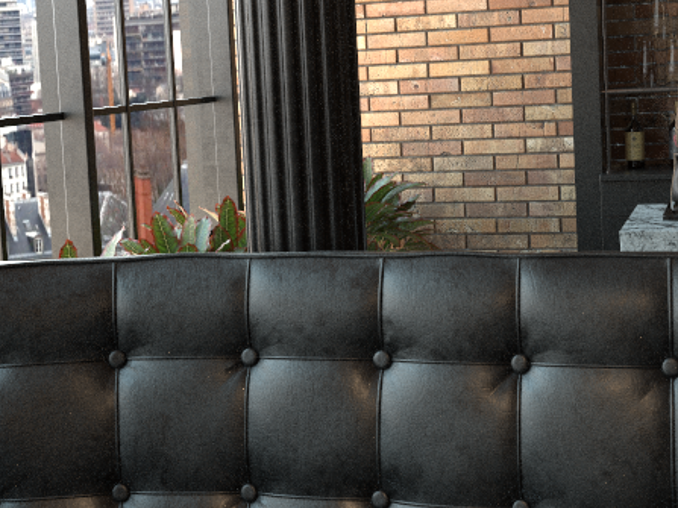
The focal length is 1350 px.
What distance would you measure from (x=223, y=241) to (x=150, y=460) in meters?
2.23

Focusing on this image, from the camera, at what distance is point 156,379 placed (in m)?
1.77

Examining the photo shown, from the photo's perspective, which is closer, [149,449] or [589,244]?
[149,449]

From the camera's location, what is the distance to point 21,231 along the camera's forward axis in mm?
3765

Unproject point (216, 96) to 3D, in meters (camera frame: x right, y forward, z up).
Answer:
(-0.47, 5.13, 0.61)

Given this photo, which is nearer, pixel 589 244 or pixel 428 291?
pixel 428 291

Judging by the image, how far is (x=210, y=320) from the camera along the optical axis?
176 cm

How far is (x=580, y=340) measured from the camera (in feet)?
5.35

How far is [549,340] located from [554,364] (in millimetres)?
29

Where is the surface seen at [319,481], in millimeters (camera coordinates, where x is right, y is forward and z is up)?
(-26, 1719, -286)

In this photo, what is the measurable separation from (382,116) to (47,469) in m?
4.63

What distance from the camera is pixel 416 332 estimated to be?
1693 mm

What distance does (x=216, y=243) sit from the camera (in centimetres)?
399

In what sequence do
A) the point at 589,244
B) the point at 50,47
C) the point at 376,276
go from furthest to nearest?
1. the point at 589,244
2. the point at 50,47
3. the point at 376,276

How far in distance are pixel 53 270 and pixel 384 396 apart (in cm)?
47

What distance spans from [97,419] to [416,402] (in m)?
0.42

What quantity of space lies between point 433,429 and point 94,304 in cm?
47

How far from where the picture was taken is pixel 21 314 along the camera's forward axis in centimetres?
177

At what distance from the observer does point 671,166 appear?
606cm

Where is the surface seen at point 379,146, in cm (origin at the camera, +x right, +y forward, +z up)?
(19, 627, 50)

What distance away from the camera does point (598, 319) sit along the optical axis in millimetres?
1625

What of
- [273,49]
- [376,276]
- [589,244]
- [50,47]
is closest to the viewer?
[376,276]

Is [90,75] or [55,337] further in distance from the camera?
[90,75]
